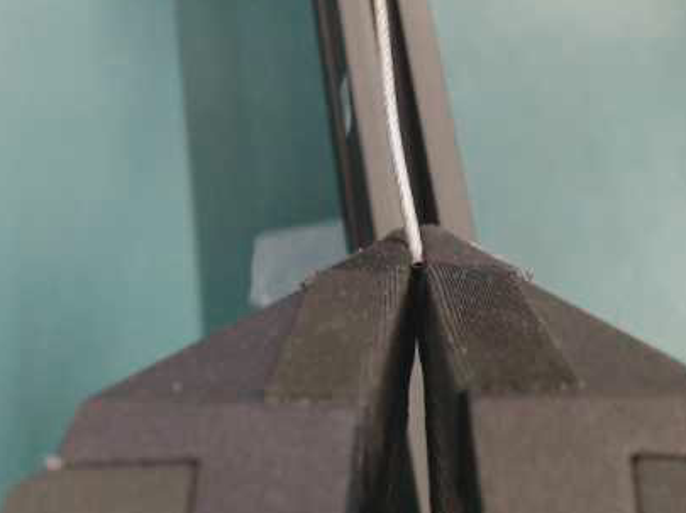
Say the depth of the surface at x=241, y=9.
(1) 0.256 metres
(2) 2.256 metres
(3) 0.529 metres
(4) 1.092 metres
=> (1)
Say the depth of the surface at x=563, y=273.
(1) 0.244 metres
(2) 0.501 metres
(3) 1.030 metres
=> (1)
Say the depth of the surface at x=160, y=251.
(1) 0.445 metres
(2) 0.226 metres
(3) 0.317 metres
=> (2)
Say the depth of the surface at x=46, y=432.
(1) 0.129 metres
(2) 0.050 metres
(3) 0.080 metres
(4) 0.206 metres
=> (4)
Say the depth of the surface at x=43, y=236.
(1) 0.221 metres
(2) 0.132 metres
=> (1)
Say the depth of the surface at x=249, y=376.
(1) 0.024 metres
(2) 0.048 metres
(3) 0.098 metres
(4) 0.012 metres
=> (3)
